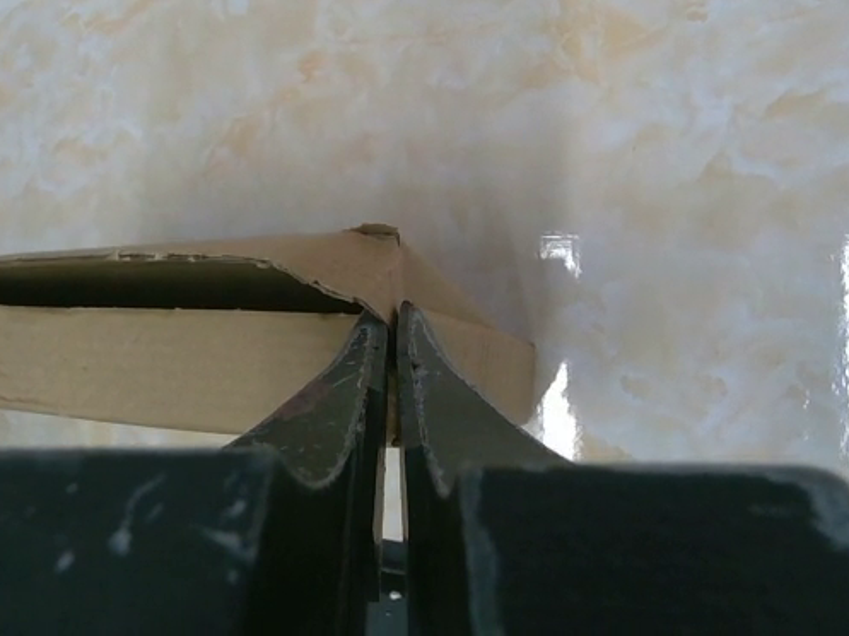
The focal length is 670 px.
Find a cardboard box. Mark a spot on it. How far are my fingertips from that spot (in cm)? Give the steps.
Where the fingertips would meet: at (396, 322), depth ≈ 14.9 cm
Cardboard box: at (192, 335), depth ≈ 16.8 cm
Forward = object depth − fingertip depth = 16.8 − 14.9 = 1.9 cm
Right of the fingertips ≈ -5.2 cm
Down from the fingertips ≈ 0.6 cm
Straight-line distance = √(forward² + right² + down²) = √(1.9² + (-5.2)² + 0.6²) = 5.6 cm
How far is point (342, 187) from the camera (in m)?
0.30
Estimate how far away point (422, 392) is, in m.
0.10
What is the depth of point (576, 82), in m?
0.27
